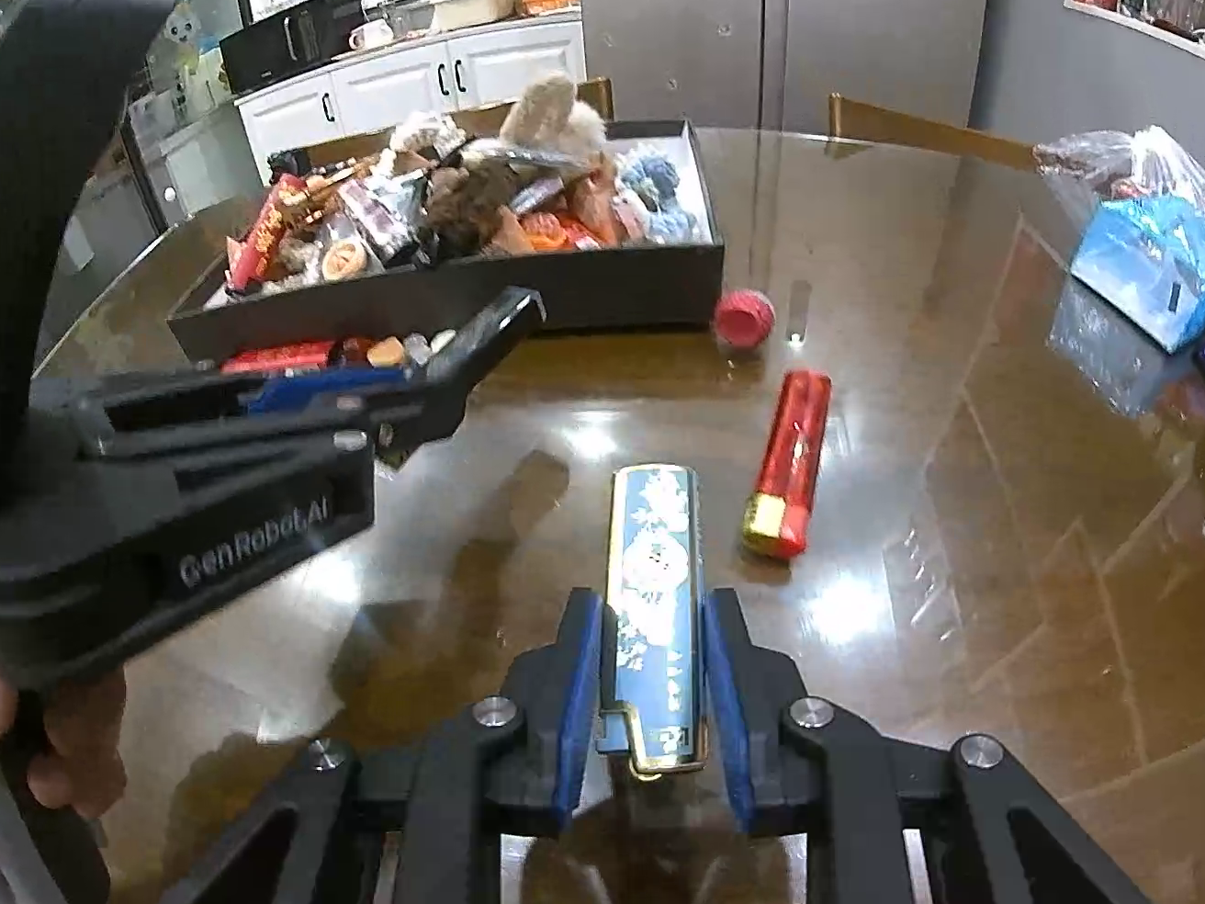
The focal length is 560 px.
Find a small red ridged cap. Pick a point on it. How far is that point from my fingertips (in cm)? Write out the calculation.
Where the fingertips would meet: at (654, 608), depth ≈ 12.9 cm
Small red ridged cap: at (746, 316), depth ≈ 22.6 cm
Ahead = object depth − fingertip depth = 22.6 − 12.9 = 9.7 cm
Right of the fingertips ≈ 3.9 cm
Down from the fingertips ≈ -9.3 cm
Distance = √(ahead² + right² + down²) = √(9.7² + 3.9² + (-9.3)²) = 14.0 cm
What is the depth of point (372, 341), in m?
0.25
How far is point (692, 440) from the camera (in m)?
0.21
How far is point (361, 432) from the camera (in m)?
0.11
